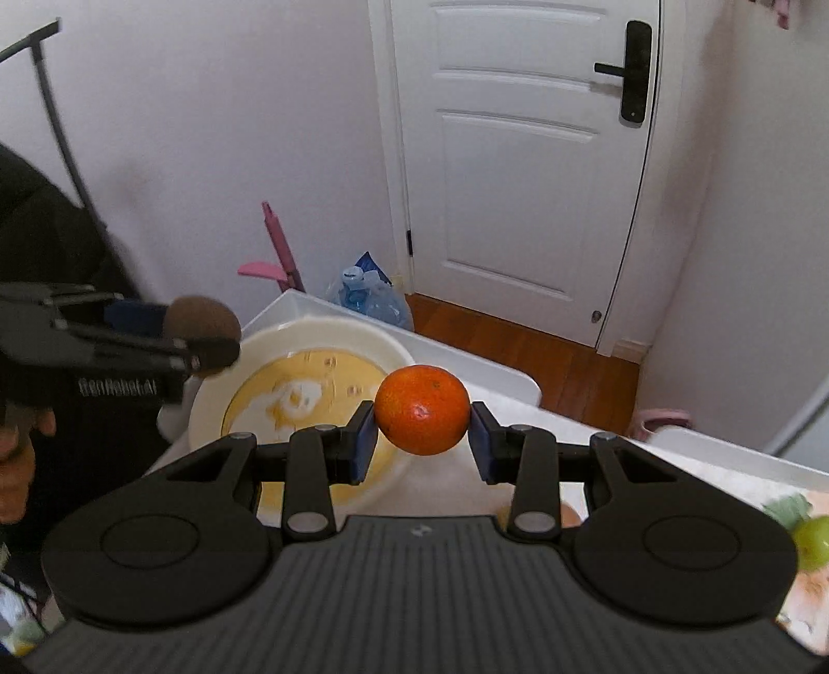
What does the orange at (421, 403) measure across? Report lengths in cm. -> 3.2 centimetres
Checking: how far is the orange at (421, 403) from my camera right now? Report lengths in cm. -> 12.3 centimetres
